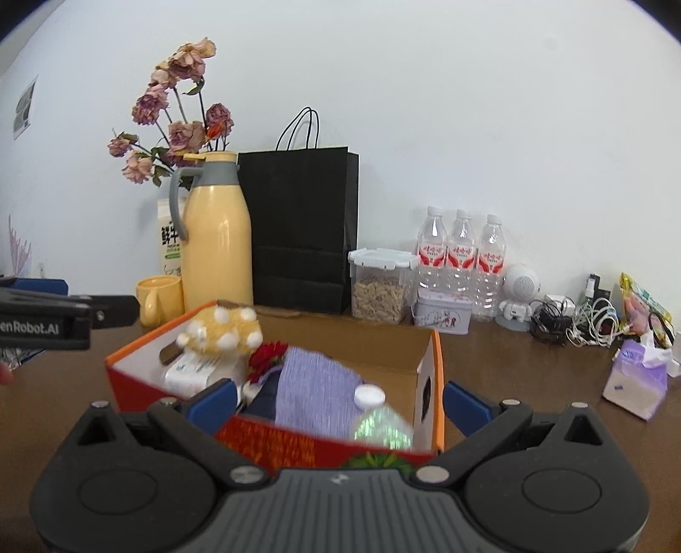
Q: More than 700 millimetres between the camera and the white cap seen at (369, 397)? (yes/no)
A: no
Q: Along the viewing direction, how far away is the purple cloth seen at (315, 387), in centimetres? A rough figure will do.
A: The purple cloth seen at (315, 387) appears at a camera distance of 31 centimetres.
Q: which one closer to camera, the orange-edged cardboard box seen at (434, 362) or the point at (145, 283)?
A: Between the orange-edged cardboard box seen at (434, 362) and the point at (145, 283), the one more in the foreground is the orange-edged cardboard box seen at (434, 362).
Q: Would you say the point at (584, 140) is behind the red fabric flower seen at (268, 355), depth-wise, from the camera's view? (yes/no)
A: yes
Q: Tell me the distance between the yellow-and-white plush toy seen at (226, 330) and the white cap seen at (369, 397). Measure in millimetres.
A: The 3D distance between the yellow-and-white plush toy seen at (226, 330) and the white cap seen at (369, 397) comes to 161 millimetres.
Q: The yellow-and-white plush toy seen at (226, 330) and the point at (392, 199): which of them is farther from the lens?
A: Depth comparison of the yellow-and-white plush toy seen at (226, 330) and the point at (392, 199): the farther is the point at (392, 199).
